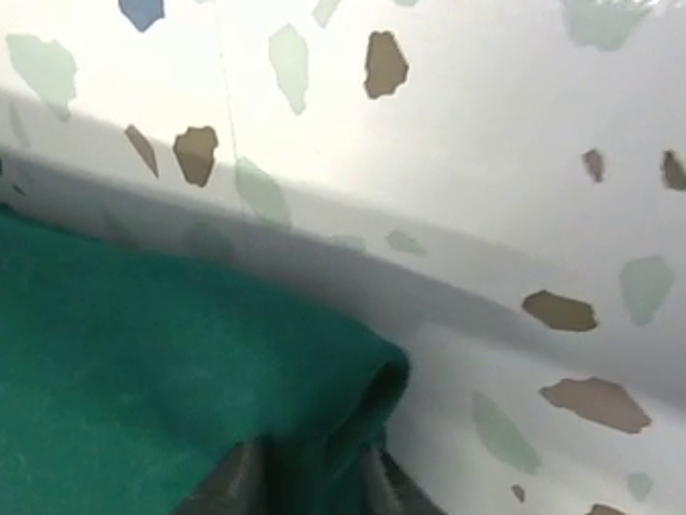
What's the spatial distance between pixel 182,509 and pixel 143,224 in millimeters? Digits only.

126

At what distance from the camera does pixel 367,261 appear in millimeters? Digits only.

168

please estimate depth for pixel 310,277
In millimeters, please. Digits only.

183

does pixel 143,224 sit further than 300 millimetres away from the lens

no

What depth does the camera see pixel 568,294 at in millimeters? Digits only.

140

Depth estimate for pixel 47,281, please. In millimeters, please. Digits only.

188

What's the difference between how far pixel 261,229 is and how far pixel 182,509 is from the camera in millimeters? Digits only.

82

